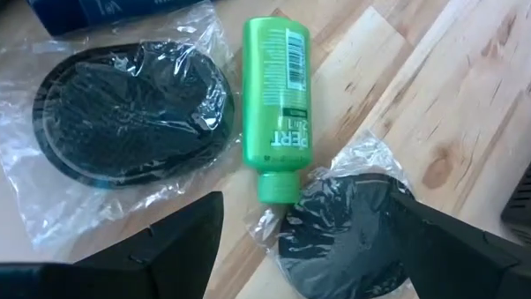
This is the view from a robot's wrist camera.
Say the depth of the green bottle.
Answer: Approx. 14.4 cm
What left-right and up-down translation of the end effector aligns it with the green bottle, leaving depth alone?
Answer: 1.1 cm to the left; 3.5 cm up
